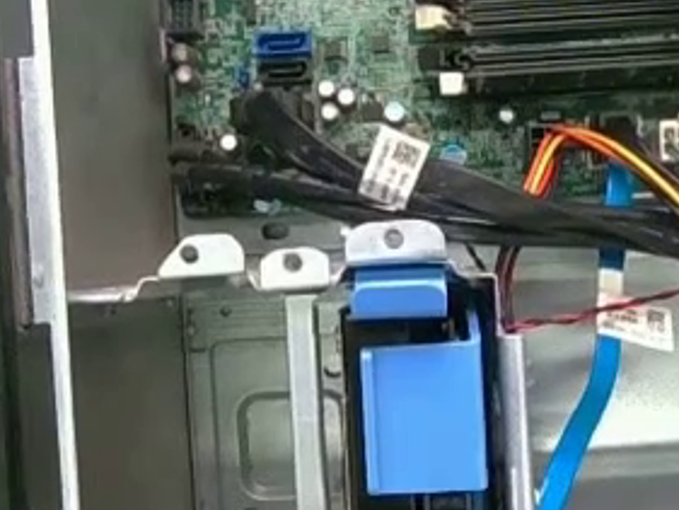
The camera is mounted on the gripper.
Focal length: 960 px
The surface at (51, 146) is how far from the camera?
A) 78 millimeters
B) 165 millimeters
B)
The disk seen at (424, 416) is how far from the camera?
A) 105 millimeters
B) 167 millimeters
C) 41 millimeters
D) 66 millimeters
B)
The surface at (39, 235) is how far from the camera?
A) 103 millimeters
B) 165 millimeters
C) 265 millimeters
B)
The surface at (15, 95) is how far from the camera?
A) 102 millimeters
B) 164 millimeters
B)
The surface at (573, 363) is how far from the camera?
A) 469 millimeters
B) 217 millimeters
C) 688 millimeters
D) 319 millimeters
D)
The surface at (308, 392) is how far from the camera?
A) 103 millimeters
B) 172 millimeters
B)
